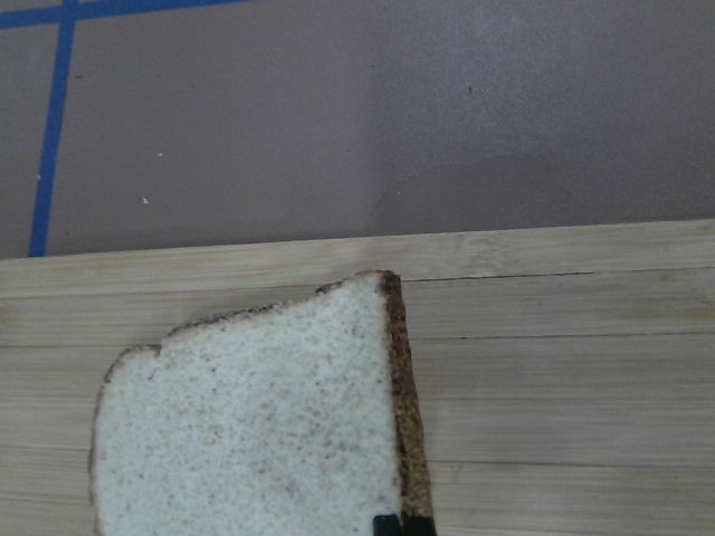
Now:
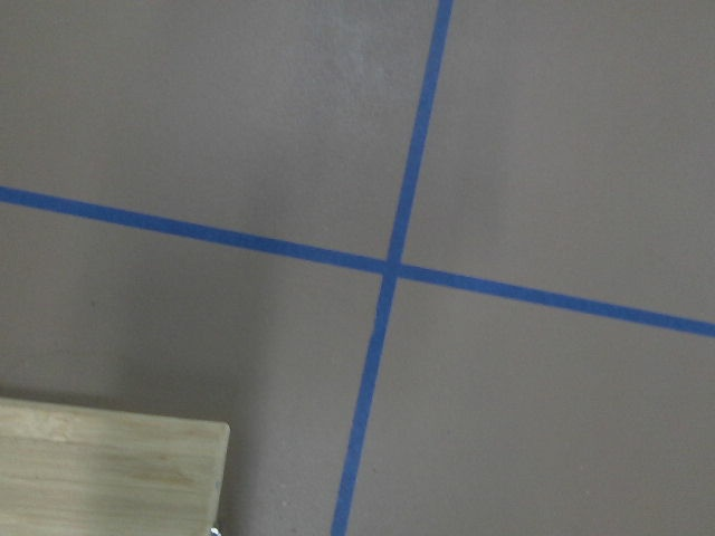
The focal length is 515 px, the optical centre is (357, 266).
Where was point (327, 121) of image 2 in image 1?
out of view
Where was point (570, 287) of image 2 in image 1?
out of view
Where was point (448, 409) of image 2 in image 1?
out of view
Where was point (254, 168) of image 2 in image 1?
out of view
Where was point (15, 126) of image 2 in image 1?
out of view
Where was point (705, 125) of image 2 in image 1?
out of view
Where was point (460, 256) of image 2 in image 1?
out of view
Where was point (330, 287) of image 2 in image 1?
out of view
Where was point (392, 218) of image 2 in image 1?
out of view
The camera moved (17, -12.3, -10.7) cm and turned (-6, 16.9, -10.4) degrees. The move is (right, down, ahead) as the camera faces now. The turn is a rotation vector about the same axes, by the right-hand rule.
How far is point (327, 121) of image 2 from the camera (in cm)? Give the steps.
In image 1: out of view, so can't triangulate
Depth ≈ 36.1 cm
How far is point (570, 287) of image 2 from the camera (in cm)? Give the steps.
In image 1: out of view, so can't triangulate
Depth ≈ 37.4 cm
